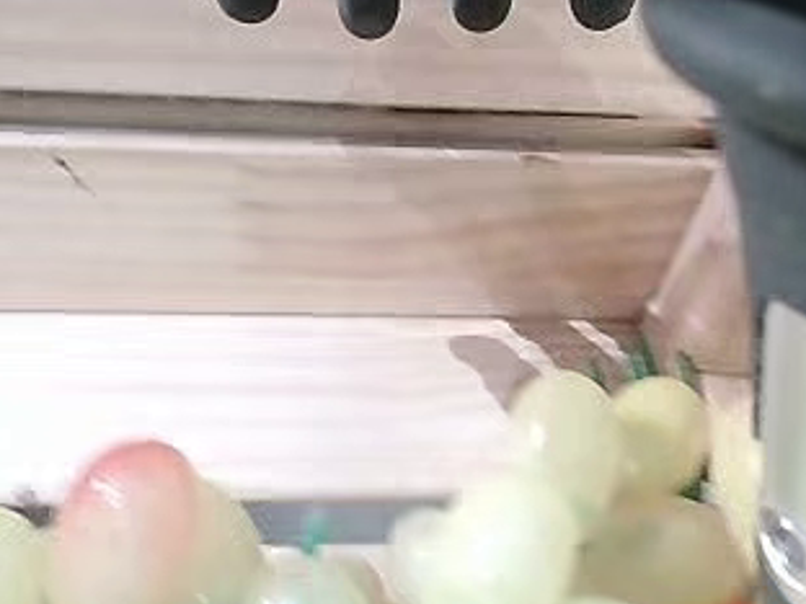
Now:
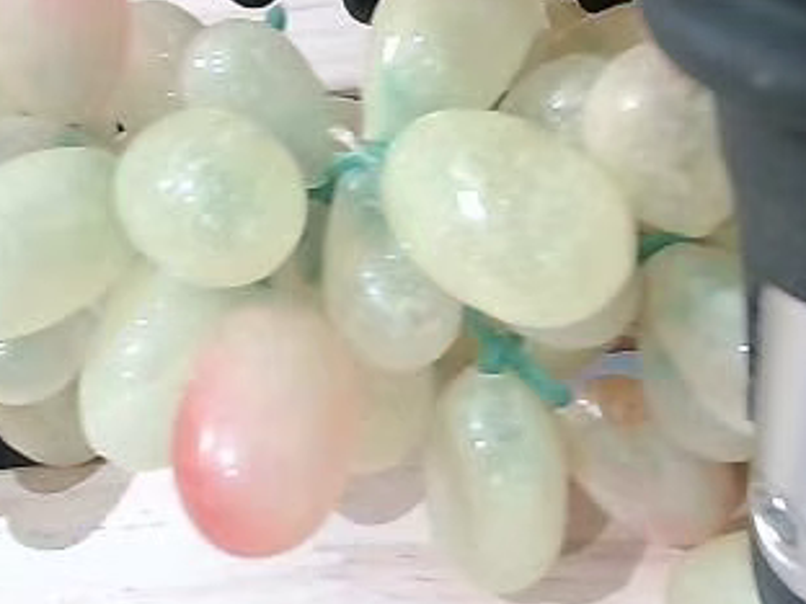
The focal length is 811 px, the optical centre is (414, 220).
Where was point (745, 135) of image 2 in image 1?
on the gripper
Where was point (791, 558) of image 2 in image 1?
on the gripper
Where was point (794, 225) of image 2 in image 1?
on the gripper
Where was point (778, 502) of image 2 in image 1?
on the gripper
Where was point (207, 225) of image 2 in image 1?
out of view
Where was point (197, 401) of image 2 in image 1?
out of view
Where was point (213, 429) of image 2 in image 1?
out of view
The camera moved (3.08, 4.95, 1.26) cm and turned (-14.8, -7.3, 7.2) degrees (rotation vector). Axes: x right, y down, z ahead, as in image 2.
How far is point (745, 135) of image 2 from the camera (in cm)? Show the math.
In image 1: it moves with the camera, so can't triangulate
Estimated depth: about 6.3 cm
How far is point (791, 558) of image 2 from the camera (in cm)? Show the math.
In image 1: it moves with the camera, so can't triangulate
Estimated depth: about 8.2 cm
